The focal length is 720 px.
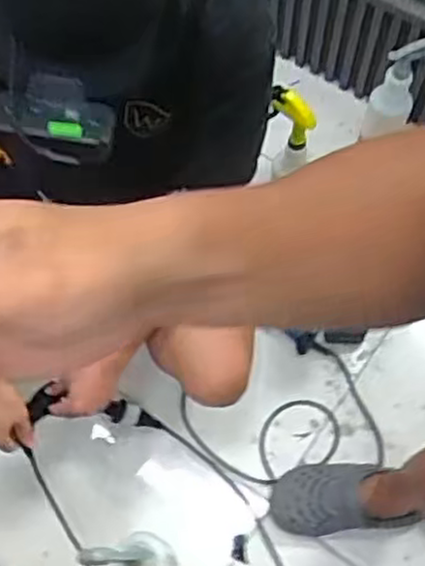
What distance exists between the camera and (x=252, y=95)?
87.3 centimetres

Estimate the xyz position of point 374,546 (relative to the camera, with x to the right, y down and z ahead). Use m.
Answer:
(0.269, 0.439, 1.219)

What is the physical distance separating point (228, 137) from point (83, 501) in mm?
658

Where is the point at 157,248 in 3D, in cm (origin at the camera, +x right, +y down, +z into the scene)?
(-2.1, -1.3, 27.8)

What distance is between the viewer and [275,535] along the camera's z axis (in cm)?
123.5

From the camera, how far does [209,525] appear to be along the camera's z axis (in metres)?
1.240

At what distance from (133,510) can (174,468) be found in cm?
9.8

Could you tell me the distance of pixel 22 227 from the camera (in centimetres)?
24.1

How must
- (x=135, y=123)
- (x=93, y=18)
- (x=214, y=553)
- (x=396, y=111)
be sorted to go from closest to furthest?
1. (x=93, y=18)
2. (x=135, y=123)
3. (x=214, y=553)
4. (x=396, y=111)

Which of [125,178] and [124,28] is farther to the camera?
[125,178]

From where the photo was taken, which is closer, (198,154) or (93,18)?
(93,18)

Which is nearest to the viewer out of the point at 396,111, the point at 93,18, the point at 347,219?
the point at 347,219

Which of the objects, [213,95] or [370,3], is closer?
[213,95]

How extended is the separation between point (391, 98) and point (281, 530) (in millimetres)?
810

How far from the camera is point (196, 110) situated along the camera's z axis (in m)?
0.876

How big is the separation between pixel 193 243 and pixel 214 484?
3.380ft

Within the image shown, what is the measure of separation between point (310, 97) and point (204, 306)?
1.317 metres

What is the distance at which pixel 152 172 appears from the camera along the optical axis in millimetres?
1037

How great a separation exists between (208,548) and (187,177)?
627mm

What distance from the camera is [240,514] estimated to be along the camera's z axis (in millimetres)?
1247

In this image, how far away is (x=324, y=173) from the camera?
36.1cm

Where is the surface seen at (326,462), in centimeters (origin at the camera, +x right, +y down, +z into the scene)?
(20.0, 31.7, 128.2)

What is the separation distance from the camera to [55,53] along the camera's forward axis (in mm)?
829
